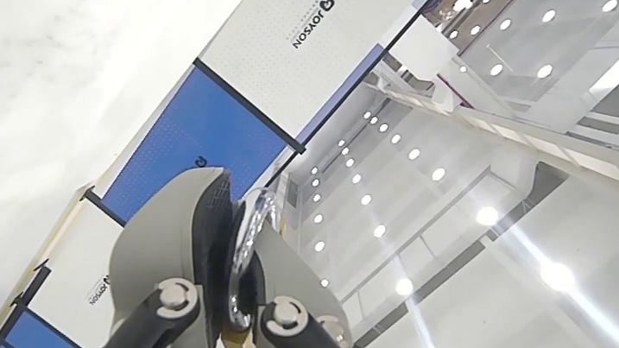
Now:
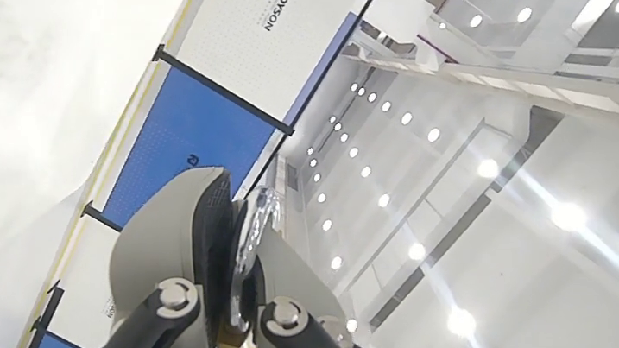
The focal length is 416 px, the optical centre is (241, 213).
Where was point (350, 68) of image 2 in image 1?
[367, 96]
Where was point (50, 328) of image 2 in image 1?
[30, 305]
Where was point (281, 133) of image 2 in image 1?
[292, 150]
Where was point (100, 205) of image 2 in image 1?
[101, 192]
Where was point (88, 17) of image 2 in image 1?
[152, 19]
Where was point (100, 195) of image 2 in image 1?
[103, 182]
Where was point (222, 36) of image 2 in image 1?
[249, 46]
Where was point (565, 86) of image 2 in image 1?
[574, 148]
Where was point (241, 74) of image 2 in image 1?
[262, 86]
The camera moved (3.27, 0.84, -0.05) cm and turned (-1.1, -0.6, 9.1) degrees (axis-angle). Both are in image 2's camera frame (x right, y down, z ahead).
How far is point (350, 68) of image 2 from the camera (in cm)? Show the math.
In image 1: (367, 96)
Lens distortion: small
With the camera's turn undone = (367, 96) rotated by (1.1, 0.6, -9.1) degrees = (352, 68)
Disparity in x = 352 - 350 = 2 px, too small to triangulate
Depth by eye ~ 1114.1 cm
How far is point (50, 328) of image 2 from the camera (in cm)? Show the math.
In image 1: (30, 305)
Lens distortion: small
With the camera's turn undone = (30, 305) rotated by (1.1, 0.6, -9.1) degrees = (53, 328)
Disparity in x = 53 - 50 = 3 px, too small to triangulate
Depth by eye ~ 475.5 cm
